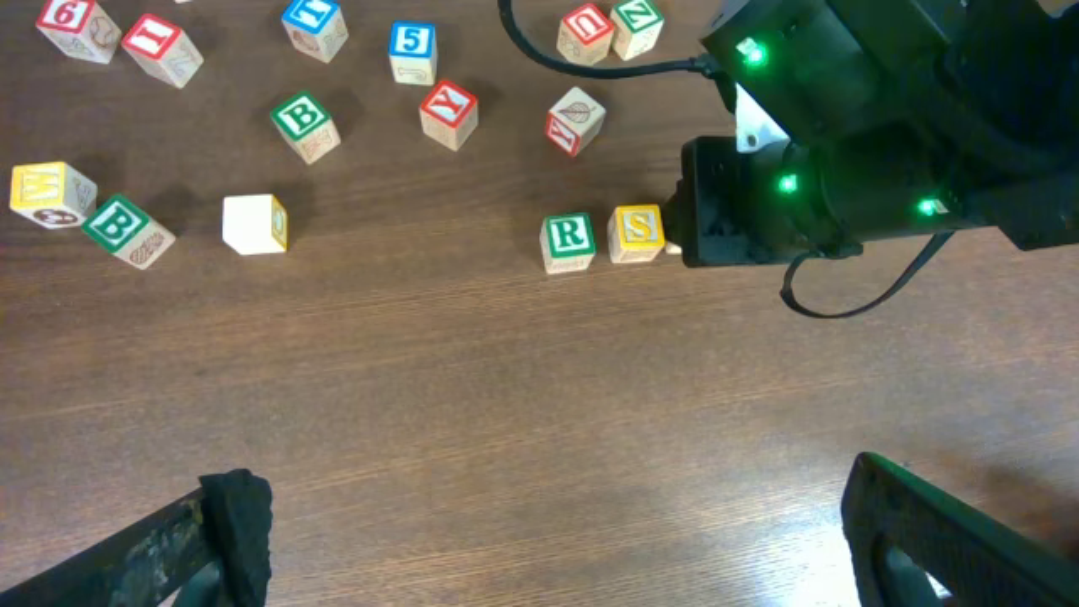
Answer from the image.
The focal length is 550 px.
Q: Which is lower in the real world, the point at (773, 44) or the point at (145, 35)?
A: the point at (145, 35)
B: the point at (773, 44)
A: A
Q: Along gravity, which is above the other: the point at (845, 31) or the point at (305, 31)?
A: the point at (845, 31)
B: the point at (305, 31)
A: A
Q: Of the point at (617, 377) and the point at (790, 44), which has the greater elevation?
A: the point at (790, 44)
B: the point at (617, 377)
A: A
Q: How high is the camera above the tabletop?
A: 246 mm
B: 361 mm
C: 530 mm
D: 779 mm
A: B
